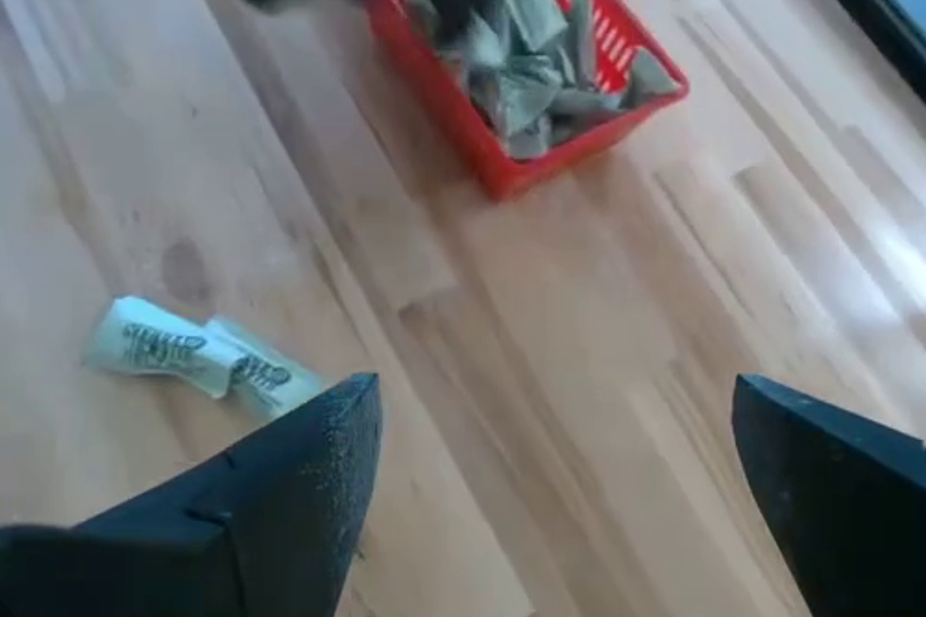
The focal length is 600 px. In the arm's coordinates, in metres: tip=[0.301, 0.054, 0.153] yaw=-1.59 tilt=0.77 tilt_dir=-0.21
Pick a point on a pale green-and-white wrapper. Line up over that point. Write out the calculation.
Pale green-and-white wrapper: pixel (148, 344)
Spot straight below the gripper: (464, 479)
Gap right in the picture ~ -0.133 m
Gap up in the picture ~ 0.049 m
Picture right, in the arm's axes = (cos(yaw), sin(yaw)) = (cos(-1.59), sin(-1.59)) = (-0.019, -1.000)
Picture up, in the arm's axes = (-sin(yaw), cos(yaw)) = (1.000, -0.019)
Move = gap right * picture right + gap up * picture up = -0.133 * (-0.019, -1.000) + 0.049 * (1.000, -0.019) = (0.052, 0.132) m
Target = tip + move = (0.301, 0.054) + (0.052, 0.132) = (0.353, 0.186) m
Length of the move = sqrt(0.052**2 + 0.132**2) = 0.142 m
Lined up to begin with (within 0.02 m)? 0.142 >= 0.02, so no
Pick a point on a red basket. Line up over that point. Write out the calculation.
Red basket: pixel (620, 34)
Spot straight below the gripper: (464, 479)
Gap right in the picture ~ 0.070 m
Gap up in the picture ~ 0.219 m
Picture right, in the arm's axes = (cos(yaw), sin(yaw)) = (cos(-1.59), sin(-1.59)) = (-0.019, -1.000)
Picture up, in the arm's axes = (-sin(yaw), cos(yaw)) = (1.000, -0.019)
Move = gap right * picture right + gap up * picture up = 0.070 * (-0.019, -1.000) + 0.219 * (1.000, -0.019) = (0.218, -0.074) m
Target = tip + move = (0.301, 0.054) + (0.218, -0.074) = (0.519, -0.020) m
Length of the move = sqrt(0.218**2 + (-0.074)**2) = 0.230 m
Lined up to begin with (within 0.02 m)? 0.230 >= 0.02, so no
